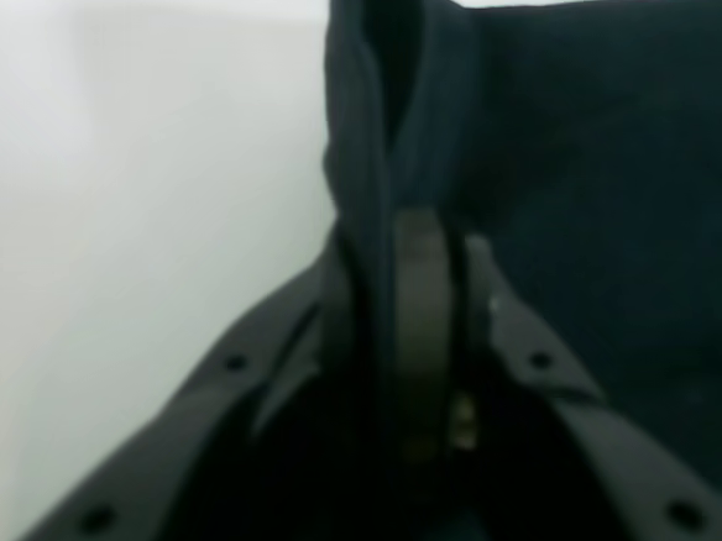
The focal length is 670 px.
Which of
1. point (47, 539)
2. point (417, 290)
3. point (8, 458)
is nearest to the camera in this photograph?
point (47, 539)

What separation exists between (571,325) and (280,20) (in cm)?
9.9

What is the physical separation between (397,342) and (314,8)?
0.333ft

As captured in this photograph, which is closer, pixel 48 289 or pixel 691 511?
pixel 691 511

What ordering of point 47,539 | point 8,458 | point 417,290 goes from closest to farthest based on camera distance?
point 47,539
point 417,290
point 8,458

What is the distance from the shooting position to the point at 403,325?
0.09 meters

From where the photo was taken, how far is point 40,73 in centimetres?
15.7

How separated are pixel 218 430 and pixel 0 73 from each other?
0.12 m

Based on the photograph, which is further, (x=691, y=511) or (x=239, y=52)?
(x=239, y=52)

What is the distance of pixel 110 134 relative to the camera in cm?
15.7

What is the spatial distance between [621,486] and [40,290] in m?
0.13

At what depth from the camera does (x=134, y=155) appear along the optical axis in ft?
0.52

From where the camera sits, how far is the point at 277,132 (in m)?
0.16

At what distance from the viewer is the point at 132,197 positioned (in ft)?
0.51

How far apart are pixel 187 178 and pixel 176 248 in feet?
0.05

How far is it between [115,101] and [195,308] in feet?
0.17

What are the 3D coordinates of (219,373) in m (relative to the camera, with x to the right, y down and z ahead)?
(-0.018, 0.013, 0.086)

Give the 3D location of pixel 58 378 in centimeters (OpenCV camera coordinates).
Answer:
(-6.8, 2.4, 15.4)

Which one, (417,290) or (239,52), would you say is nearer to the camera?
(417,290)

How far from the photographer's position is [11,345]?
154 millimetres

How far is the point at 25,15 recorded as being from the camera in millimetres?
158

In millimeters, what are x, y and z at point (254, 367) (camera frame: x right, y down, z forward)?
(-14, 13, 88)

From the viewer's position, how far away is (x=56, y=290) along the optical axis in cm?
15.5
